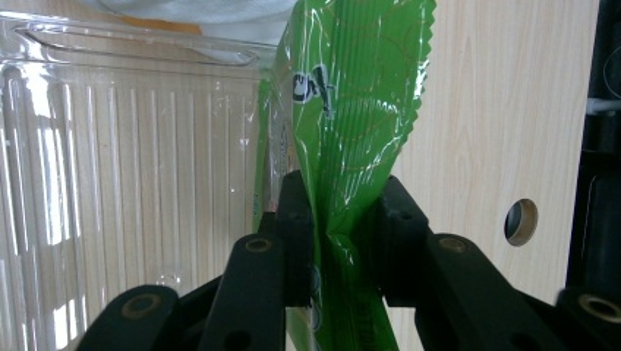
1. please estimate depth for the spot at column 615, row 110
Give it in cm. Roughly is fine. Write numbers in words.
One hundred twenty-one centimetres.
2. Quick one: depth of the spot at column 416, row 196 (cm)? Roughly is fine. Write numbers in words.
Twenty-six centimetres.
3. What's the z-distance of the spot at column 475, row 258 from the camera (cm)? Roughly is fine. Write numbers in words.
Seven centimetres.
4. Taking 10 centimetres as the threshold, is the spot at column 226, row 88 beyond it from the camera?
Yes.
